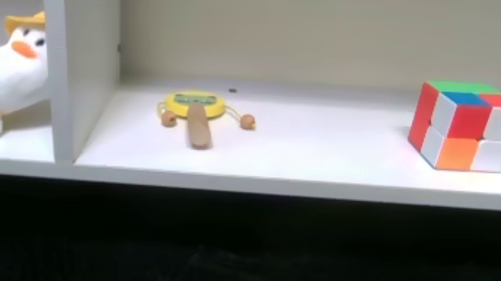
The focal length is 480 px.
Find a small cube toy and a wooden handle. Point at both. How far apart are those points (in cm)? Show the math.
Small cube toy: at (466, 125), depth ≈ 31.7 cm
Wooden handle: at (198, 121), depth ≈ 36.7 cm
Gap in the image plane ≈ 17.8 cm
Depth gap = 36.7 − 31.7 = 5.0 cm
Distance = √(gap in the image plane² + depth gap²) = √(17.8² + 5.0²) = 18.5 cm
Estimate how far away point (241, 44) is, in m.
0.458
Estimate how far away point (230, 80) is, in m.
0.470
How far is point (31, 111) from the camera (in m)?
0.374
